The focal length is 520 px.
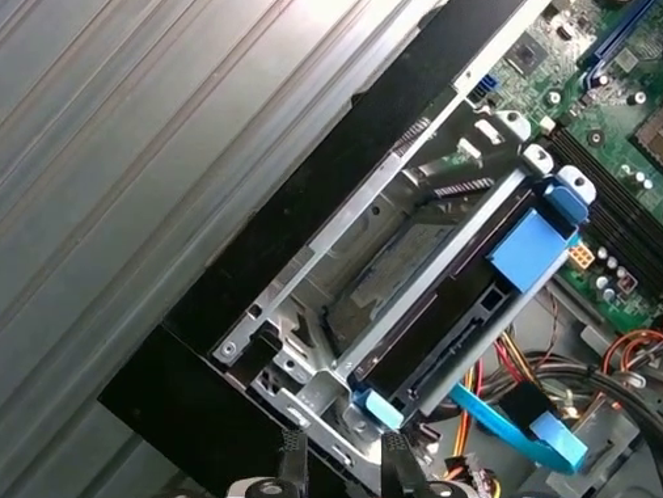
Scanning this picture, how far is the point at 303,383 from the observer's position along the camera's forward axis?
7.65 inches

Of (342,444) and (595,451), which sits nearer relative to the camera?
(342,444)

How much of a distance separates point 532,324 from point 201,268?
0.232 m

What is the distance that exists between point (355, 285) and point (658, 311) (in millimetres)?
212

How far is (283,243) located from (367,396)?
0.218 ft

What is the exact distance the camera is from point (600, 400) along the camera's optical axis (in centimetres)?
31.3

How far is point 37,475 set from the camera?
343 millimetres

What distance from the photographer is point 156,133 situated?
34.0cm

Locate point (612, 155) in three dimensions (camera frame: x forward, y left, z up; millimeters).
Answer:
(351, -187, 63)

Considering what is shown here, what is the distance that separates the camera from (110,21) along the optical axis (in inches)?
13.07

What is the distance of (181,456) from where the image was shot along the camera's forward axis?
0.578 feet

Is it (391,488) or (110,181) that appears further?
(110,181)

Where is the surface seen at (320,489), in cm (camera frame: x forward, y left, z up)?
(18.1, 0.4, -8.5)

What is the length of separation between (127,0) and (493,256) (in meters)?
0.288

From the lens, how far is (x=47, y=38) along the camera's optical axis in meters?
0.328

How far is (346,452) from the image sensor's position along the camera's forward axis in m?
0.187

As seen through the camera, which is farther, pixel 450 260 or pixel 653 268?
pixel 653 268
